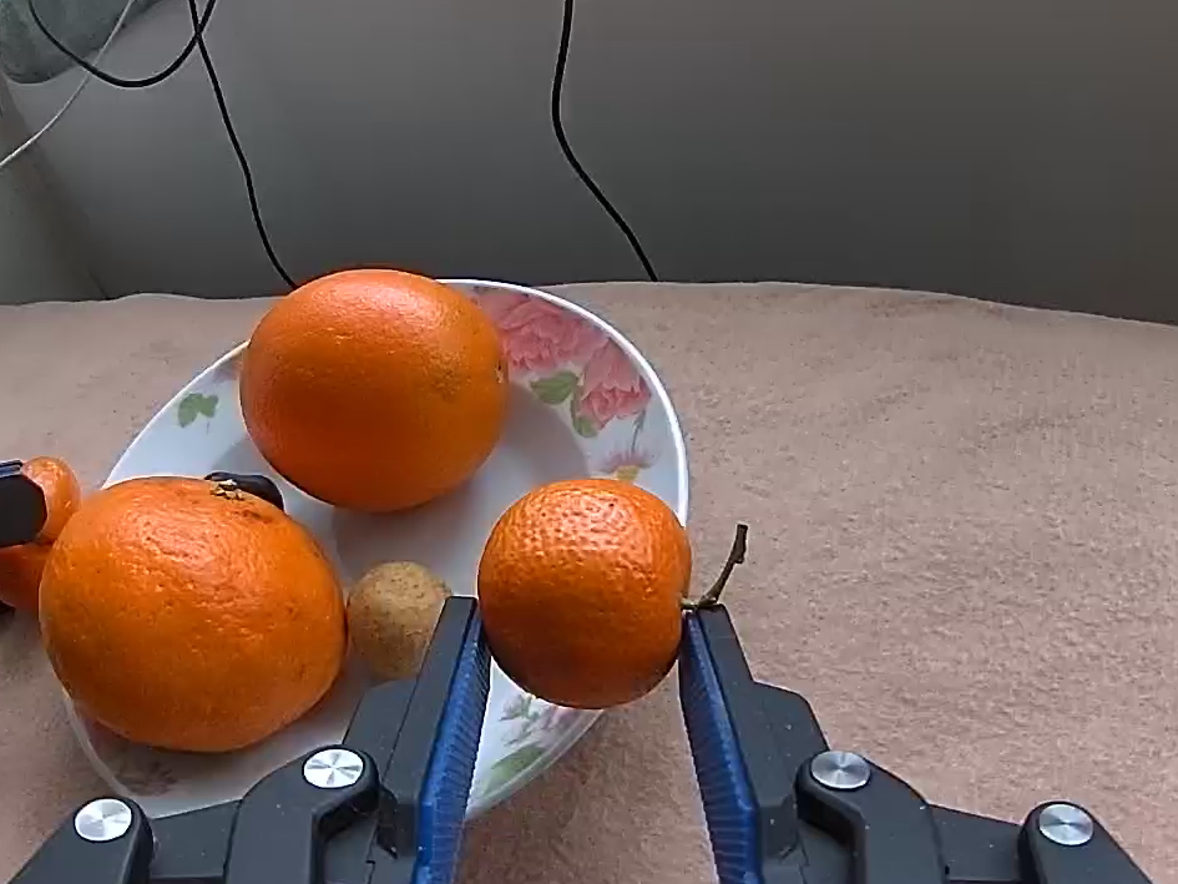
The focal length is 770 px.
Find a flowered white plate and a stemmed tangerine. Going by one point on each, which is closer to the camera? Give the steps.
Flowered white plate: at (635, 417), depth ≈ 19.1 cm
Stemmed tangerine: at (585, 591), depth ≈ 10.4 cm
Compare the depths: 10.4 < 19.1
Closer: stemmed tangerine
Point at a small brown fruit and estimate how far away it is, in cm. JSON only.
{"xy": [398, 619], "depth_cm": 16.4}
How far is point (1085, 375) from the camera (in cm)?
20.5
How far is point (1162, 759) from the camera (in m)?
0.126
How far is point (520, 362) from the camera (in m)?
0.224
